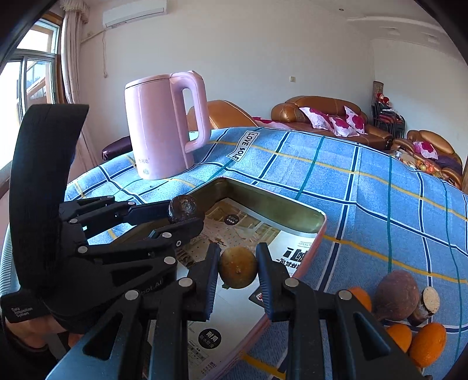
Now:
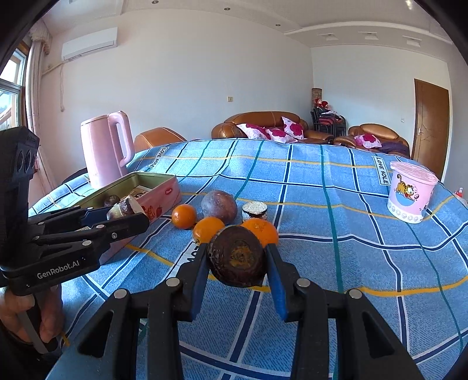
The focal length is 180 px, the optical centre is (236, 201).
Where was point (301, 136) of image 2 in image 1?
[362, 130]
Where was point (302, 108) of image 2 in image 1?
[362, 99]
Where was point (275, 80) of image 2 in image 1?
[339, 66]
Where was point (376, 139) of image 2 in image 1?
[433, 150]
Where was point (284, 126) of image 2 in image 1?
[346, 116]
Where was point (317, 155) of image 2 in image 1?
[442, 196]
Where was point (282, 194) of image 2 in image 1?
[426, 256]
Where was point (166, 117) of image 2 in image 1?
[224, 89]
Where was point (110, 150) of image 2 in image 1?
[171, 127]
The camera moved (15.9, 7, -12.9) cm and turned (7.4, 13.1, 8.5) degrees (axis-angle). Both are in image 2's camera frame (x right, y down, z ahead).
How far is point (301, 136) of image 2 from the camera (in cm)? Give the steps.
In image 1: (362, 130)
Lens distortion: too large to triangulate
Depth ≈ 281.2 cm
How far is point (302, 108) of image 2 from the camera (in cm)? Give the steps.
In image 1: (362, 99)
Lens distortion: too large to triangulate
Depth ≈ 352.2 cm
